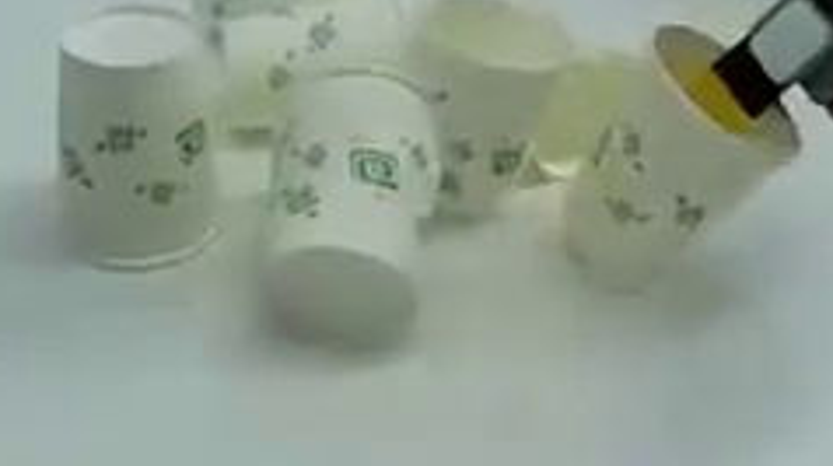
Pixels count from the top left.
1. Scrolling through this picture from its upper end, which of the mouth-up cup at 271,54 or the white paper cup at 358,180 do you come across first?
The mouth-up cup
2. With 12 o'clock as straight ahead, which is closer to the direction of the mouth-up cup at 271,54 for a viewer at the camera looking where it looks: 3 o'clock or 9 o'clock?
9 o'clock
